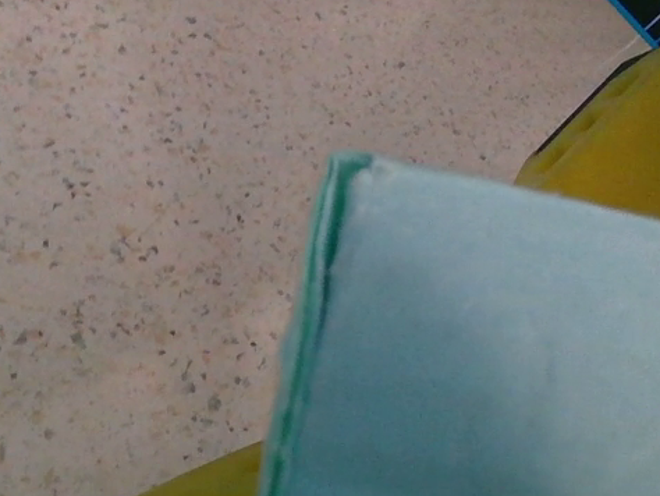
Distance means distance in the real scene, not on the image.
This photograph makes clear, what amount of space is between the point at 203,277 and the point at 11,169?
5.8 cm

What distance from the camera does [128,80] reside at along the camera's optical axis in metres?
0.177

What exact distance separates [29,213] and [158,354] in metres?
0.049

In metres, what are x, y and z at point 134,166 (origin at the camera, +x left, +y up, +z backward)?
(0.058, 0.024, -0.159)

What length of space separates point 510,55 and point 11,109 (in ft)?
0.980

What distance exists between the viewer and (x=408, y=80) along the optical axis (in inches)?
10.61

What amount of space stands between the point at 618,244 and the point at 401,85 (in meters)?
0.228

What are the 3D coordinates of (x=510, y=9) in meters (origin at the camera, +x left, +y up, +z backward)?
(-0.129, 0.170, -0.400)

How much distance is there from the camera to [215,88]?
0.196 metres

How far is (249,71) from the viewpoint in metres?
0.211

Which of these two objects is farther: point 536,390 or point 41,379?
point 41,379

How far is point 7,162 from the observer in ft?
0.458

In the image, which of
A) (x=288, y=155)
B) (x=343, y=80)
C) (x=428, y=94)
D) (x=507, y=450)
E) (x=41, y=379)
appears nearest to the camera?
(x=507, y=450)

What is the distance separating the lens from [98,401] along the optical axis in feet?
0.388

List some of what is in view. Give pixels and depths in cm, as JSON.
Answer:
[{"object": "card", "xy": [515, 399], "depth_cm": 4.6}]

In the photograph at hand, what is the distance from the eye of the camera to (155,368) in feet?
0.425

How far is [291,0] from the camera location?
0.840 ft

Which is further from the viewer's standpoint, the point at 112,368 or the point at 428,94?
the point at 428,94
